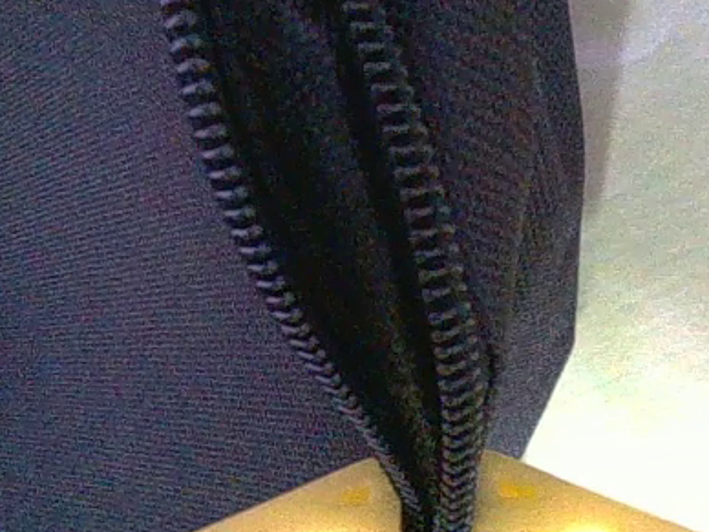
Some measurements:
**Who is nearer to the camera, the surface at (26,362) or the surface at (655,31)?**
surface at (655,31)

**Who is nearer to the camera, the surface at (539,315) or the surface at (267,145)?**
surface at (267,145)

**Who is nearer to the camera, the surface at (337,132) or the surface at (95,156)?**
surface at (337,132)

